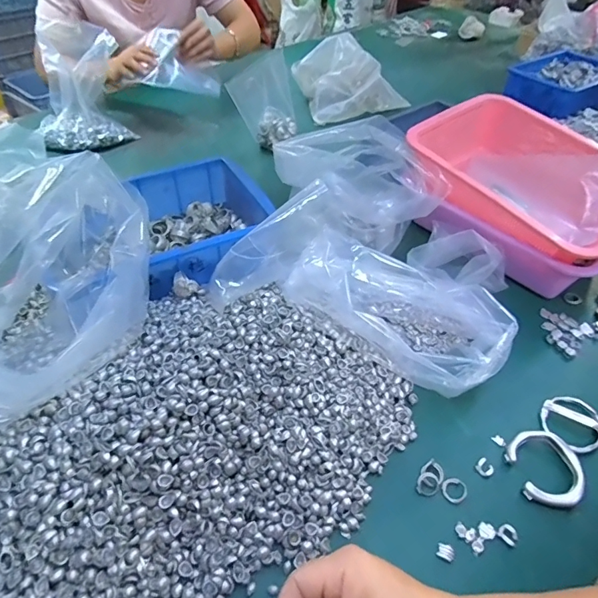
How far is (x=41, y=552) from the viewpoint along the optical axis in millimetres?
331

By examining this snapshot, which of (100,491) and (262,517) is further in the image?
(262,517)

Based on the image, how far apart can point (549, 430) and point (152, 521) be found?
0.396 metres

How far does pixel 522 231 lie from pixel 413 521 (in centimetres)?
36.7

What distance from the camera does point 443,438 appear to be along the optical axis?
1.470ft

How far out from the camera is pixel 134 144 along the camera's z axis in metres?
0.880

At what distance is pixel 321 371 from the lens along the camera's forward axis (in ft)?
1.485

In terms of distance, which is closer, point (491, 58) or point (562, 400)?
point (562, 400)

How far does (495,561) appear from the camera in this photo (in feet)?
1.213

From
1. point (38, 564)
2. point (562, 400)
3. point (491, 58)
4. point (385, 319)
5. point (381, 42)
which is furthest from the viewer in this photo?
point (381, 42)

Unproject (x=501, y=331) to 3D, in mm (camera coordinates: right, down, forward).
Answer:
(218, 36, 466)

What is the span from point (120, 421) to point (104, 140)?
2.200 feet

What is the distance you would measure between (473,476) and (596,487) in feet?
0.373

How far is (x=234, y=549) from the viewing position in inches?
14.45

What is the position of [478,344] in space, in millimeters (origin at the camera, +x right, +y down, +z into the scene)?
(201, 51, 483)

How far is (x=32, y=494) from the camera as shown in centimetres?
33.7

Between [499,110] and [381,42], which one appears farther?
[381,42]

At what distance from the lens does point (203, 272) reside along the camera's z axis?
572 millimetres

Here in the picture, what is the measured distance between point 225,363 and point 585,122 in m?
0.876

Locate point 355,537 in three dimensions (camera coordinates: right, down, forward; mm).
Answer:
(51, 212, 384)

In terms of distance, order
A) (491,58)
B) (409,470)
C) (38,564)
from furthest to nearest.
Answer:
(491,58) > (409,470) > (38,564)

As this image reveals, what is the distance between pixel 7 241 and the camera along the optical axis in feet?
1.445

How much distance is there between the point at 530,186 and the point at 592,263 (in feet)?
0.883
